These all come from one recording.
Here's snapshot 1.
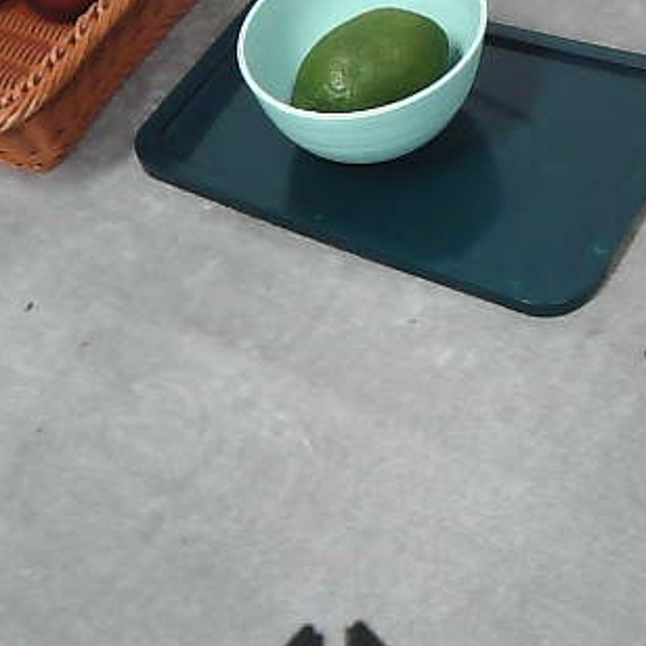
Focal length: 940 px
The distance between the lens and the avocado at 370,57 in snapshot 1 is 44.5 cm.
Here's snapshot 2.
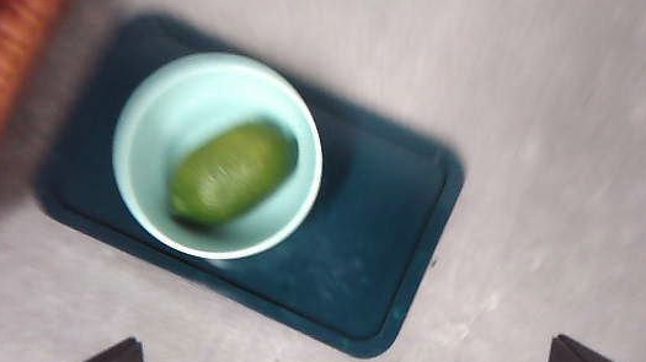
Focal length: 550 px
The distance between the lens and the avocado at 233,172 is 33.4 cm.
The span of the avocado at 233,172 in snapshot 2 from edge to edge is 4.8 cm.
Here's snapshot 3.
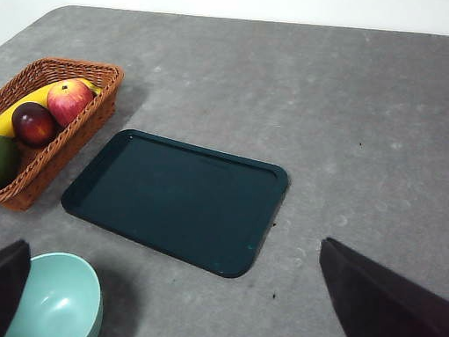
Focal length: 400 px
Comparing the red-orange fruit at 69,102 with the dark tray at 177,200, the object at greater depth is the red-orange fruit.
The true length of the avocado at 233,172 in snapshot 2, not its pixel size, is 8.5 cm.
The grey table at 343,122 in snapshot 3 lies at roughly 54.1 cm from the camera.
